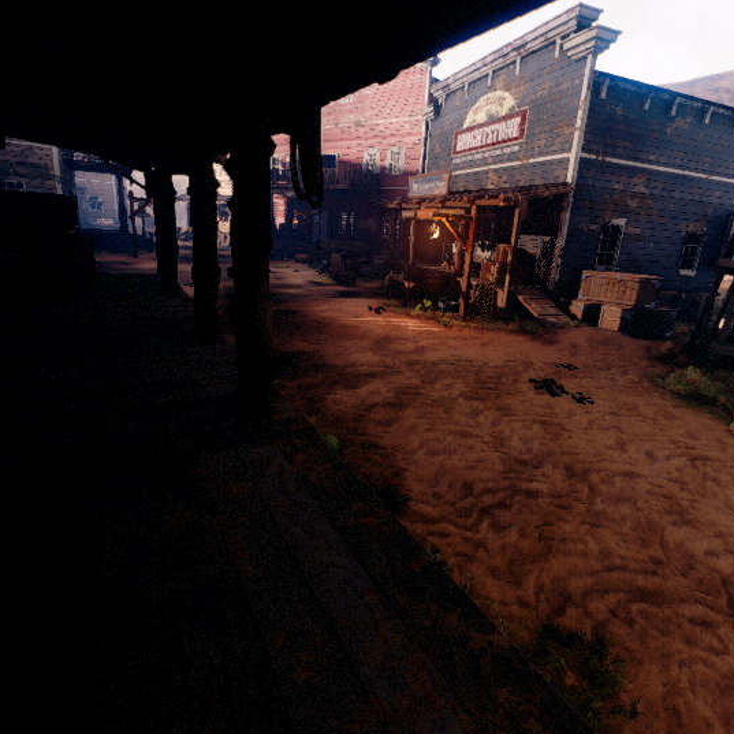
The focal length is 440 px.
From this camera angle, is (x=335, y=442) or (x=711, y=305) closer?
(x=335, y=442)

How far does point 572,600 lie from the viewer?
329 centimetres

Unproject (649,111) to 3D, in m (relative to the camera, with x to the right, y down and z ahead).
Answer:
(8.72, -7.86, 12.61)

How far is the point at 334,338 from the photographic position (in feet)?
33.5

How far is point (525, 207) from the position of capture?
39.7 ft

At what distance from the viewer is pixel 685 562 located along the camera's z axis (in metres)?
3.73

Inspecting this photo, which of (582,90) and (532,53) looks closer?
(582,90)

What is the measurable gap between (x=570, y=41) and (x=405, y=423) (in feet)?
41.7

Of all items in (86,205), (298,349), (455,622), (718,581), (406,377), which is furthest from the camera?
(86,205)

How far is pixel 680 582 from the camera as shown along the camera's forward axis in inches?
137

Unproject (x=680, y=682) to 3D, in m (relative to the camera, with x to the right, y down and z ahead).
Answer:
(1.95, 1.95, 2.70)

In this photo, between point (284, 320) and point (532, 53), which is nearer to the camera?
point (284, 320)

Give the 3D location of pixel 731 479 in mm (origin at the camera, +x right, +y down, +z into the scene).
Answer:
(4362, 1334, 5051)

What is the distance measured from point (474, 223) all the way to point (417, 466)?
31.1 ft

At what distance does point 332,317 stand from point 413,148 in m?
18.7

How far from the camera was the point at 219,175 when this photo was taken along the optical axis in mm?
39506

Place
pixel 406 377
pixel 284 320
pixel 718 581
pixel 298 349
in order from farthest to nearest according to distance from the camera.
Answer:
pixel 284 320 → pixel 298 349 → pixel 406 377 → pixel 718 581

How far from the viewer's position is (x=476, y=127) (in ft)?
55.3

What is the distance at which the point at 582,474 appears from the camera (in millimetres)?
4999

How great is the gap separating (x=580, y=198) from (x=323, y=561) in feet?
45.6

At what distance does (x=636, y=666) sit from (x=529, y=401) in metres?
4.58

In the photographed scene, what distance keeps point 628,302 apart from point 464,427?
360 inches

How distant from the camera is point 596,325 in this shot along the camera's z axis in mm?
12895
